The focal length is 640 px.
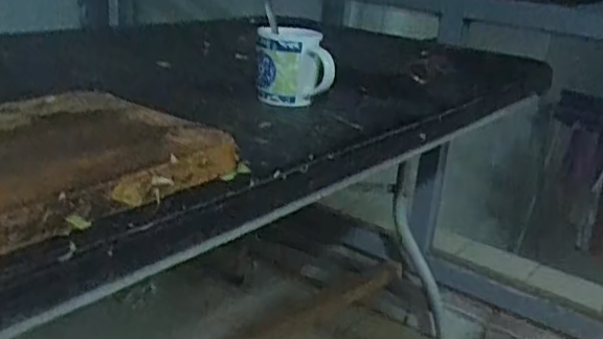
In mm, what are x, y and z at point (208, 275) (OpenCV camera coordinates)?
(-256, 294, 1762)

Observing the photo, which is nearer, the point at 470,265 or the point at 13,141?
the point at 13,141

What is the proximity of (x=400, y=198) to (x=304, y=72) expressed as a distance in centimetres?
59.2

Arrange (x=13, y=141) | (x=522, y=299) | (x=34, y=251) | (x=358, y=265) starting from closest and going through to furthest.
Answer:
1. (x=34, y=251)
2. (x=13, y=141)
3. (x=522, y=299)
4. (x=358, y=265)

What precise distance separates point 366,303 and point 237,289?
384 millimetres

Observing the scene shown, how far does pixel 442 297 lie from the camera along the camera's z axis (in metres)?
1.54

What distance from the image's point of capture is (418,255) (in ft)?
4.97

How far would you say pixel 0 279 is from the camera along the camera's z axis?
1.316 ft

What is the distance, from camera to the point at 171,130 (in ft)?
1.92

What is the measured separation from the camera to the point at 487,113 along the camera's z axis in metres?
1.04

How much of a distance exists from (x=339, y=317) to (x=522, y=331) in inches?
17.33

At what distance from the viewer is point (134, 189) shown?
490 millimetres

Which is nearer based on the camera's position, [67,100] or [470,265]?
[67,100]

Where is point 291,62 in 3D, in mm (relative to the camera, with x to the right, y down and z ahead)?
(-13, -136, 805)

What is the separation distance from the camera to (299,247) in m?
1.68

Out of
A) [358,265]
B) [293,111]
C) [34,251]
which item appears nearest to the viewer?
[34,251]

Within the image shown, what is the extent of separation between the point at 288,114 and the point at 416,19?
1.07 meters

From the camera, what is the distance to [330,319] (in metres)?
1.65

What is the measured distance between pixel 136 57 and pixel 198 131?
1.567 feet

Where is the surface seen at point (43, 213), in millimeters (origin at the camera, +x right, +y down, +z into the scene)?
(-175, 30, 431)

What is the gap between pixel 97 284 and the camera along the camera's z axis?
0.45 metres

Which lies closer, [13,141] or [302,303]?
[13,141]

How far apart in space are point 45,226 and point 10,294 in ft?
0.17
